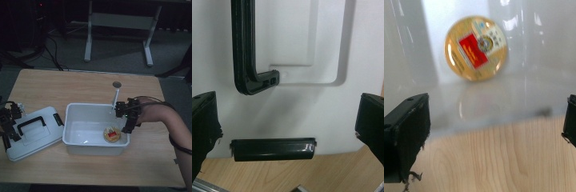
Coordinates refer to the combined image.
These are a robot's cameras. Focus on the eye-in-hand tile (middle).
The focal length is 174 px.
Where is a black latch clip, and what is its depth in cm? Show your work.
Location: (274, 149)
Edge pixels: (231, 150), (314, 148)
Apparent size = sqrt((314 - 231)^2 + (150 - 148)^2) = 83 px
Actual size ≈ 6.9 cm
Depth = focal length * actual size / apparent size = 174 * 6.9 / 83 = 14.5 cm
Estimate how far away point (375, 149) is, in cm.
8.2
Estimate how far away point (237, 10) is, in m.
0.078
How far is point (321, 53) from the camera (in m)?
0.131
